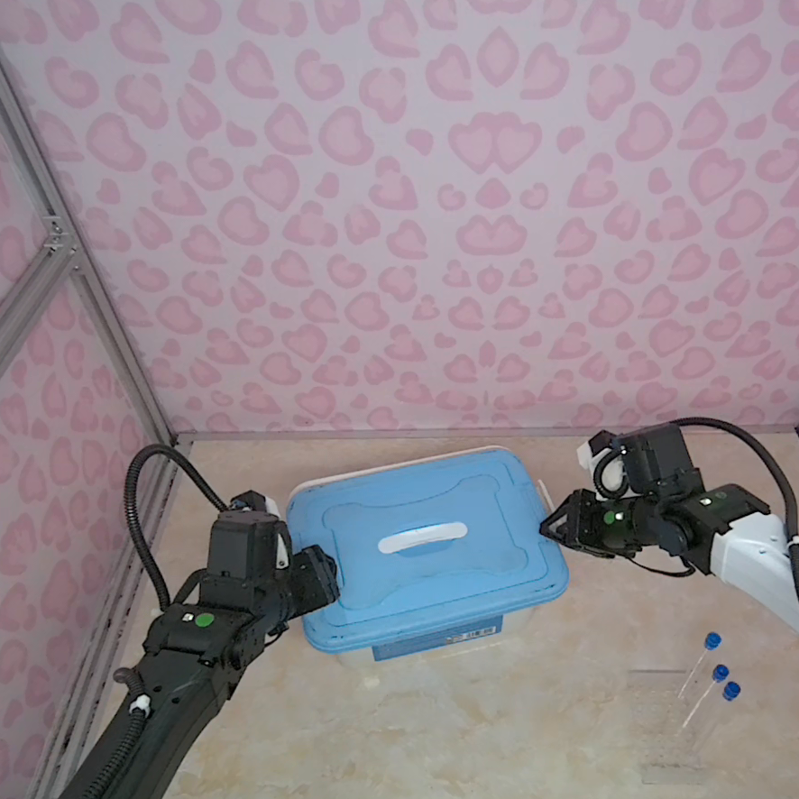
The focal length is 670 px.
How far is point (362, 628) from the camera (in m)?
0.795
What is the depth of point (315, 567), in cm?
72.7
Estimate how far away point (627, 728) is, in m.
0.891
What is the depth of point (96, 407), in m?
1.057
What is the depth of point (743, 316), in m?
1.092
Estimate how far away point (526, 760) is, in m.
0.863
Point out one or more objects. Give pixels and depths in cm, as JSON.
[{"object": "clear test tube rack", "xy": [686, 759], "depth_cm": 85.8}, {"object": "clear plastic pipette", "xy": [423, 691], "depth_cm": 92.3}]
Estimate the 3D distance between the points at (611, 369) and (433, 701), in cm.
63.2
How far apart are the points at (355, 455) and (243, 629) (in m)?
0.656
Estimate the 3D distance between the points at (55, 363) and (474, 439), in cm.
66.5
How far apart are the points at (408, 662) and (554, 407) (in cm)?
54.5
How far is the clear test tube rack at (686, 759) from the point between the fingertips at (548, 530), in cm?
33.9
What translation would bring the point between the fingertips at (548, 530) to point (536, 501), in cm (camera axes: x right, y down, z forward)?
-1.0, -3.6, 5.3
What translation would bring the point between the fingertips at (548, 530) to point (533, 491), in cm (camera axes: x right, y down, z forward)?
-1.3, -5.0, 5.6
